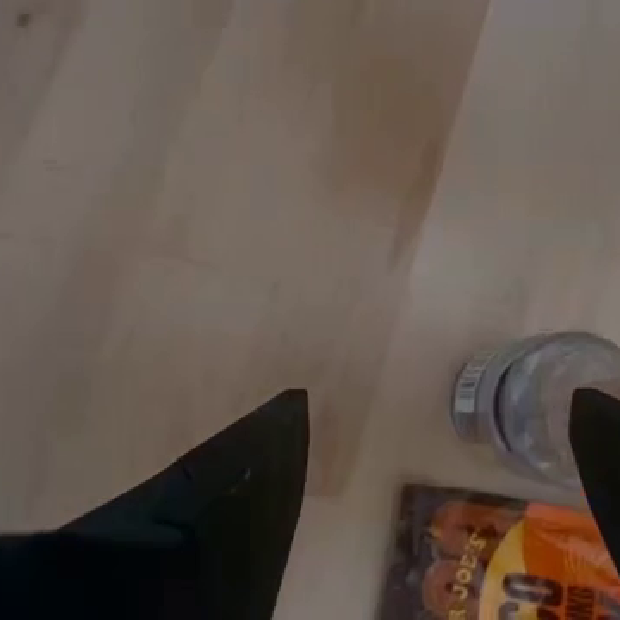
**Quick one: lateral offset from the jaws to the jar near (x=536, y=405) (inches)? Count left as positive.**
-0.9

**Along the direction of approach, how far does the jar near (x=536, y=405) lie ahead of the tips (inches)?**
0.6

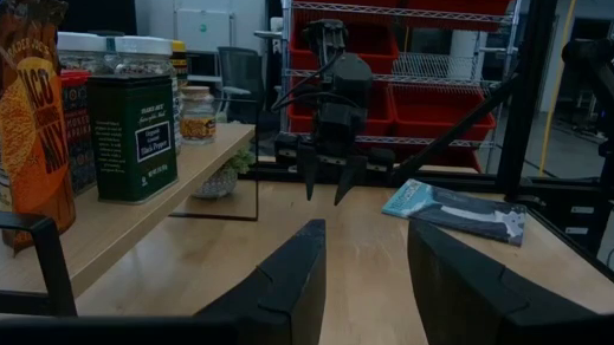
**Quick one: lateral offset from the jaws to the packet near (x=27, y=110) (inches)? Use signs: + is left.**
6.2

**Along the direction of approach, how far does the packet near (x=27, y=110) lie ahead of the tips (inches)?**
3.3

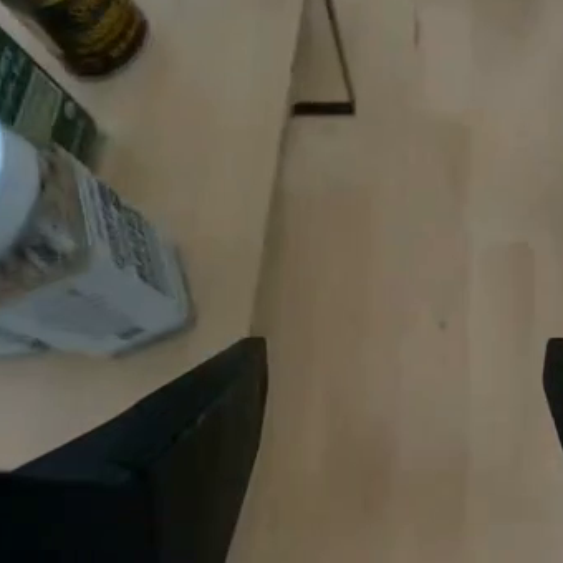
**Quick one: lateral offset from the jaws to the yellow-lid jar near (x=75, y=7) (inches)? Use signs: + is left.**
5.2

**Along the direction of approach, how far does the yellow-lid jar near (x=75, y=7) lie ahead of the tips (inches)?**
6.0

